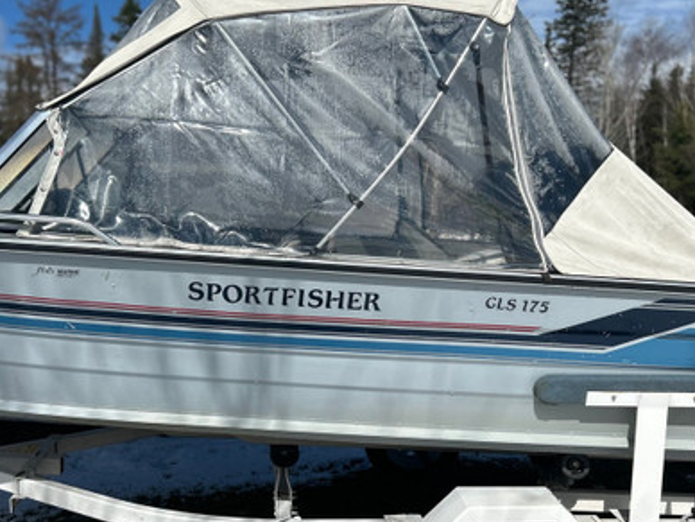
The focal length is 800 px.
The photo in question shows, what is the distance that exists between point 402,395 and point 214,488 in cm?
248

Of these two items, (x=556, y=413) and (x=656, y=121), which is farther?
(x=656, y=121)

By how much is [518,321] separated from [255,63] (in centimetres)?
163

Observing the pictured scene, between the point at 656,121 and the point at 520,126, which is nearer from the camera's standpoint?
the point at 520,126

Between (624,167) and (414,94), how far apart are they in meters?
1.04

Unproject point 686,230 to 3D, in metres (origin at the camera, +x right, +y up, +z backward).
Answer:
(1.48, 0.13, -3.63)

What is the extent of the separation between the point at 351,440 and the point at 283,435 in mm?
306

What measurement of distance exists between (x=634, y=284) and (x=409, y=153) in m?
1.11

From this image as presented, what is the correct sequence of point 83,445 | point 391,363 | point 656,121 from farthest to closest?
point 656,121 > point 83,445 > point 391,363

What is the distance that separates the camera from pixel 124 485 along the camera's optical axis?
5.40 metres

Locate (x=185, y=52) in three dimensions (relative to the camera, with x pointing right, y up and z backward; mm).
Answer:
(-738, 941, -3660)

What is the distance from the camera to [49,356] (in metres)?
3.41

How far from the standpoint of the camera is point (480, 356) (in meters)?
3.47

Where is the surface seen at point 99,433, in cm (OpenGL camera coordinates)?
(-132, -92, -417)

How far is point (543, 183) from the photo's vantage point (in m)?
3.72

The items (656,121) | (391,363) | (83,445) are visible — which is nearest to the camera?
(391,363)

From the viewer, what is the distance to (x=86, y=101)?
3.65 meters

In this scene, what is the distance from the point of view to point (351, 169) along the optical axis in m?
3.64

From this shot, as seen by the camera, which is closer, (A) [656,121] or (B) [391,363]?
(B) [391,363]

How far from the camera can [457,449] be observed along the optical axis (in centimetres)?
375

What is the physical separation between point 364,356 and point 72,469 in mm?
3165

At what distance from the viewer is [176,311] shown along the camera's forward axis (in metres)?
3.35

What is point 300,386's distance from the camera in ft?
11.3
